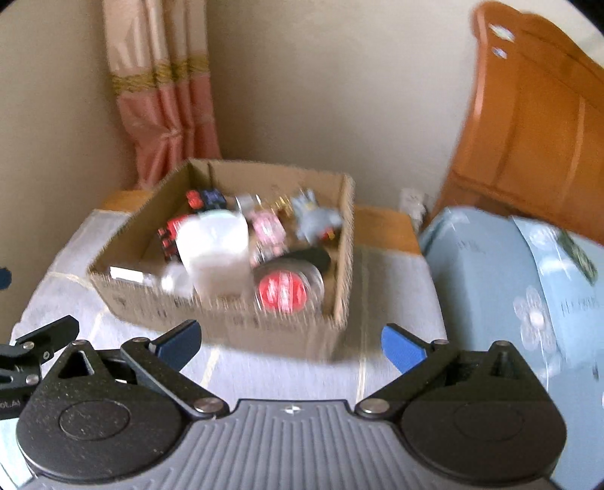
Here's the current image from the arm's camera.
Input: So how far is the red-lidded jar at 283,290 from the box at 264,323?
Output: 4.7 centimetres
Input: How far back from the lens is the red-lidded jar at 283,290?
Output: 25.9 centimetres
Input: Relative to the camera, is the box at 264,323 farther off than point 487,121?
Output: no
Input: Quick one: depth of point 351,190?
Output: 35.2 centimetres
Input: What's the depth to point 358,412?
Output: 5.5 centimetres
Input: Depth reading at point 268,205?
Output: 37.4 centimetres
